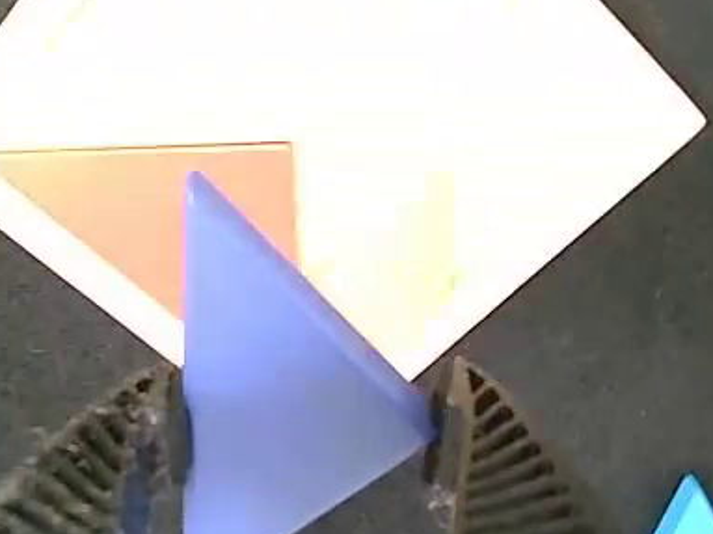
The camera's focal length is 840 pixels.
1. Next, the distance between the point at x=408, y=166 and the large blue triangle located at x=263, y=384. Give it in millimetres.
86 mm.
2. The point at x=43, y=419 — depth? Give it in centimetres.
21.6 cm.
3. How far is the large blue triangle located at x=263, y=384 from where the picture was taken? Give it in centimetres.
12.1 cm.
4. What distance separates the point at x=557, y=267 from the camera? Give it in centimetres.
20.9 cm.
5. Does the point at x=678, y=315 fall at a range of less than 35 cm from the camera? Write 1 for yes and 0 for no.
1
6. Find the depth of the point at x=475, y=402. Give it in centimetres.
11.9 cm.
